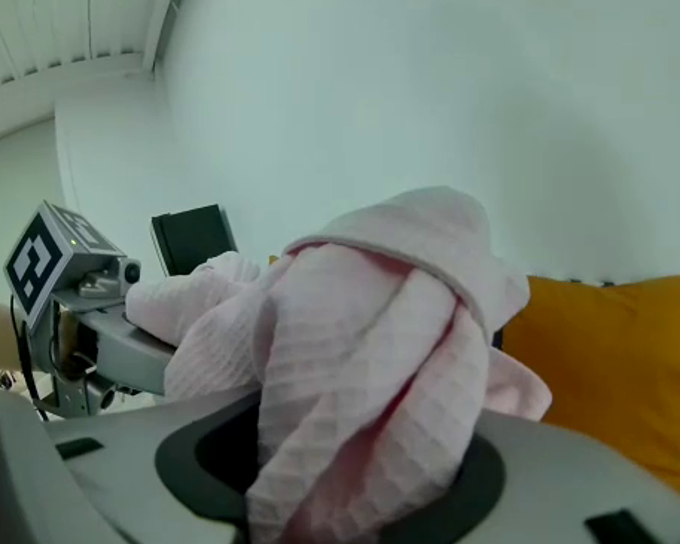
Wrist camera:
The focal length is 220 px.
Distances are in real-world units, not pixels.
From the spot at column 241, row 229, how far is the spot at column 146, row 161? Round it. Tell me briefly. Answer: It comes to 1.40m.
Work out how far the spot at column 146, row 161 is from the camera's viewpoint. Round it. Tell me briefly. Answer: It's 1.46m away.
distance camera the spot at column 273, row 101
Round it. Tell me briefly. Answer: I'd say 0.65m.
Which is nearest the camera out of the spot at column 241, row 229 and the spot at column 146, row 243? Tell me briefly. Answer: The spot at column 241, row 229 sits closer.
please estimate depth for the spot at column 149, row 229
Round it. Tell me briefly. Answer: It's 1.56m away.
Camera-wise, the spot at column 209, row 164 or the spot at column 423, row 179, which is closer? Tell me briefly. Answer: The spot at column 423, row 179.
